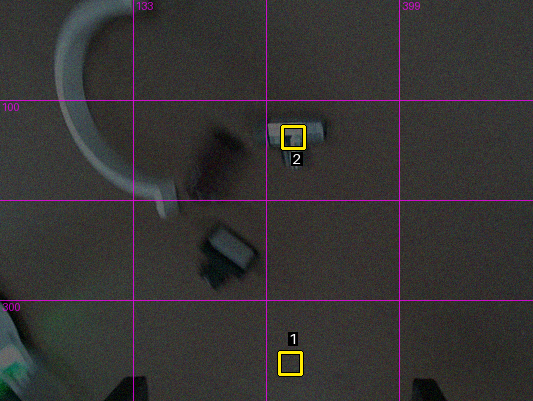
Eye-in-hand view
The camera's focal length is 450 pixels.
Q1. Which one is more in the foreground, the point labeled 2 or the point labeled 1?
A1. point labeled 2

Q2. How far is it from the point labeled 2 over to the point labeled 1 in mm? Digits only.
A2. 254

